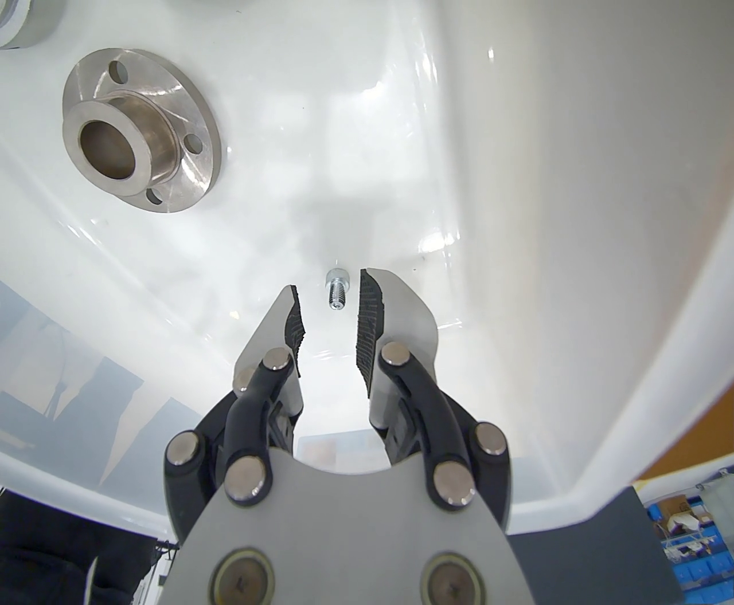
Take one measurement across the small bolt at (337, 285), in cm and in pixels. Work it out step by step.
Real span ≈ 2.1 cm
Edge pixels: (337, 268), (337, 310)
Span in the image = 310 - 268 = 42 px
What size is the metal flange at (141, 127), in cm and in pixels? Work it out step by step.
Real span ≈ 4.7 cm
Edge pixels: (108, 192), (173, 66)
Span in the image = √((173 - 108)² + (192 - 66)²) = 142 px
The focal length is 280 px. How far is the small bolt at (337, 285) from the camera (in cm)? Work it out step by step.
Distance from the camera = focal length × real span / span in the image = 280 × 2.1 / 42 = 14.0 cm
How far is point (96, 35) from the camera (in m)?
0.080
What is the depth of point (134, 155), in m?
0.090
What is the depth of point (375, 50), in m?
0.085
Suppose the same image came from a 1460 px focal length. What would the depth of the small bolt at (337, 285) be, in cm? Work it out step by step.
Distance from the camera = focal length × real span / span in the image = 1460 × 2.1 / 42 = 73.0 cm
